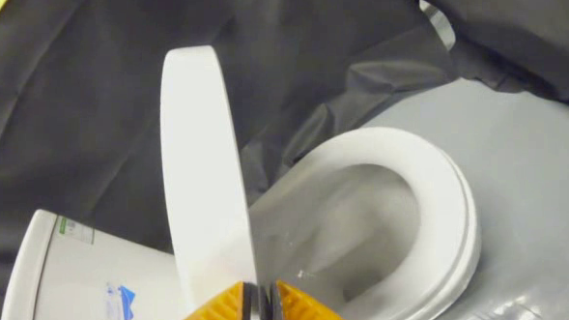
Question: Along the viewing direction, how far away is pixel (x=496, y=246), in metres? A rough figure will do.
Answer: Close to 0.53m.

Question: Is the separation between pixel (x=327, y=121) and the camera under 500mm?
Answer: No.

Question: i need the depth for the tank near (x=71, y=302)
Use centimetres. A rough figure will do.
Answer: It's 31cm away.

